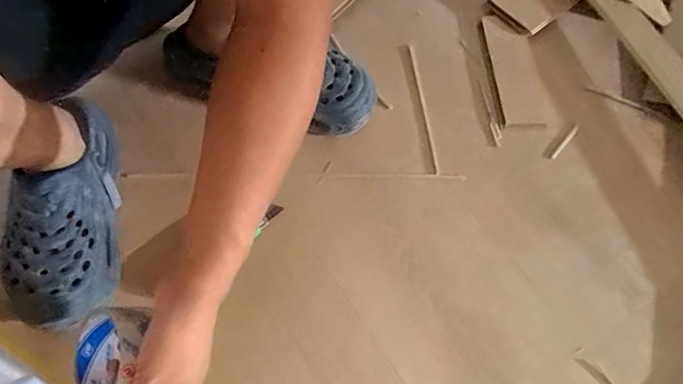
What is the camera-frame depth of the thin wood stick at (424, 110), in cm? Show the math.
Opposite edges: (411, 45), (437, 176)
Actual size parallel to the image plane ≈ 19.5 cm
Apparent size = √((437 − 411)² + (176 − 45)²) = 134 px
Focal length ≈ 440 px
Depth = focal length × actual size ÷ apparent size = 440 × 19.5 ÷ 134 = 64.0 cm
